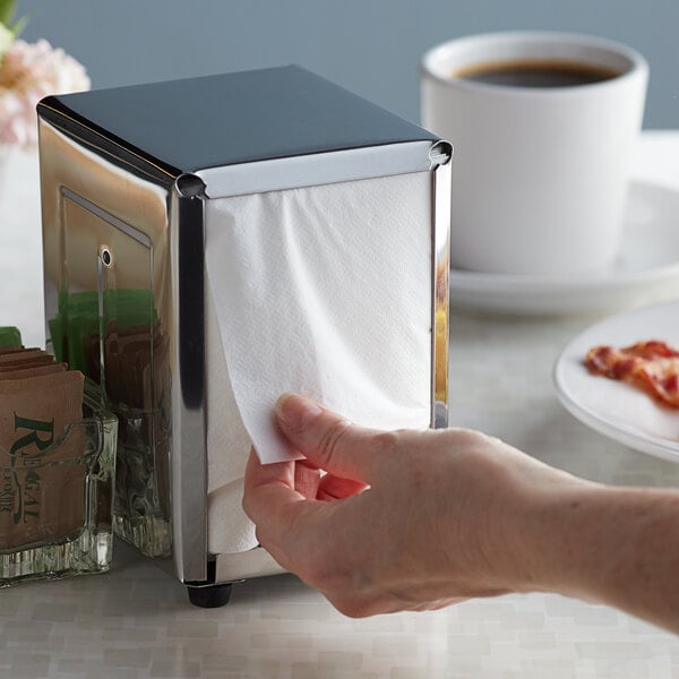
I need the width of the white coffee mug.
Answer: 0.078 meters
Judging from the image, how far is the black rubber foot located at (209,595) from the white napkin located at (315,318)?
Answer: 0.099 meters
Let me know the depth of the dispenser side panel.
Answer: 0.688 meters
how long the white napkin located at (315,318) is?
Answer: 0.127 meters
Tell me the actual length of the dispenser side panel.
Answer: 0.136 meters
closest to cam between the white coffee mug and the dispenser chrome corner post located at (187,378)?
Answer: The dispenser chrome corner post
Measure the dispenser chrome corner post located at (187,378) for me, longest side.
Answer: 0.125 meters
